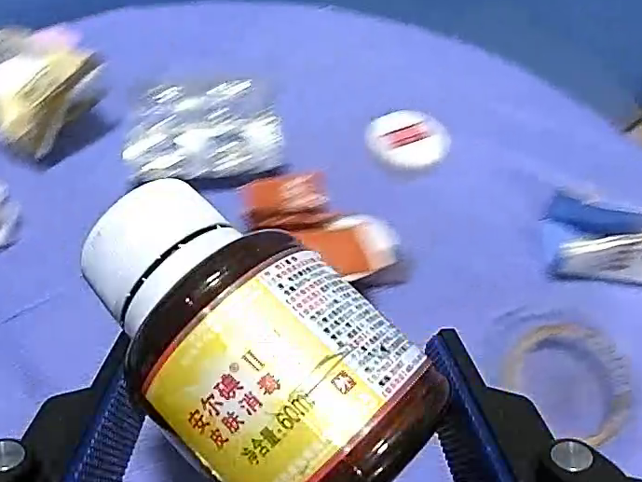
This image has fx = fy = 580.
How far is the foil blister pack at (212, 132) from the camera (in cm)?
30.1
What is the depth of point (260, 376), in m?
0.089
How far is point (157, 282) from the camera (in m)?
0.101
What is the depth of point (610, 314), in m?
0.242
